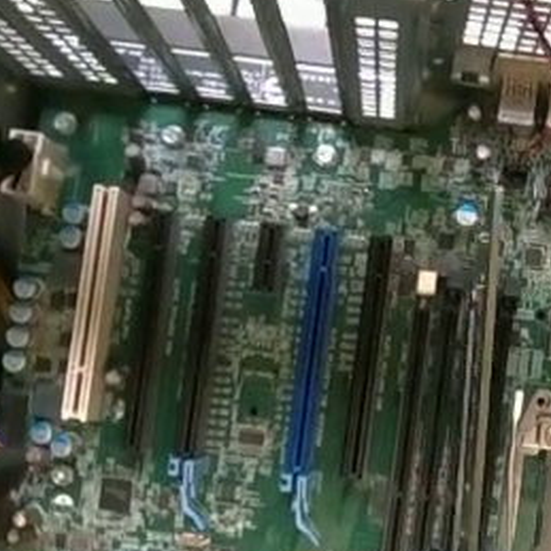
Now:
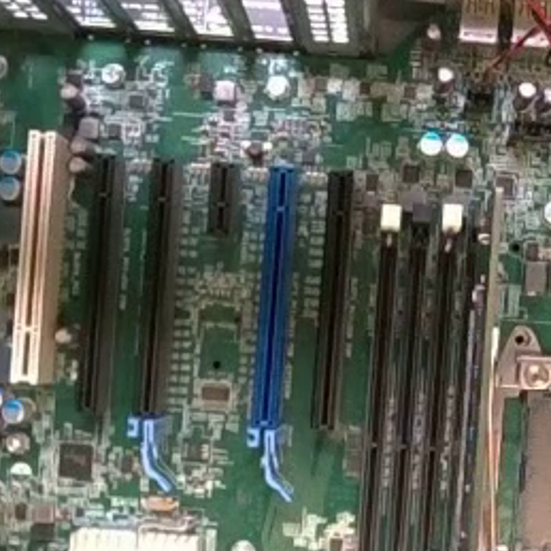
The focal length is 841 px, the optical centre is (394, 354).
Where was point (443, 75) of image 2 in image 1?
[481, 152]
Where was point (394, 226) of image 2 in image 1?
[429, 290]
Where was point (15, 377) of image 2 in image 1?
[66, 414]
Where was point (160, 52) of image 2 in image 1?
[218, 116]
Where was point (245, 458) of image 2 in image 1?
[276, 501]
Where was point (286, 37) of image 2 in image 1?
[336, 109]
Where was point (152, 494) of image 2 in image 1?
[185, 531]
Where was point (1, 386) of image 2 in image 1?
[50, 421]
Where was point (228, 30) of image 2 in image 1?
[282, 100]
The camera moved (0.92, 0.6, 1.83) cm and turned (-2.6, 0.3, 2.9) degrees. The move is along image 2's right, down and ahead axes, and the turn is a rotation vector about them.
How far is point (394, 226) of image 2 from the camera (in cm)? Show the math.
Same point in image 1: (429, 290)
Lens distortion: small
Corrected for the turn = (429, 290) rotated by (2.6, -0.3, -2.9) degrees = (420, 250)
Shift in x = 420 - 394 = 26 px
Pixels from centre = 420 - 394 = 26 px
Depth = (focal length · move right - pixels from centre · move ahead) / shift = (841 · 0.92 - 26 · 1.83) / 26 = (773.72 - 47.58) / 26 = 726.14 / 26 = 27.9 cm
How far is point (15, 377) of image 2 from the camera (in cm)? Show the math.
Same point in image 1: (66, 414)
Lens distortion: small
Corrected for the turn = (66, 414) rotated by (2.6, -0.3, -2.9) degrees = (64, 392)
Shift in x = 64 - 15 = 49 px
Pixels from centre = 64 - 394 = -330 px
Depth = (focal length · move right - pixels from centre · move ahead) / shift = (841 · 0.92 - (-330) · 1.83) / 49 = (773.72 - (-603.9)) / 49 = 1377.62 / 49 = 28.1 cm
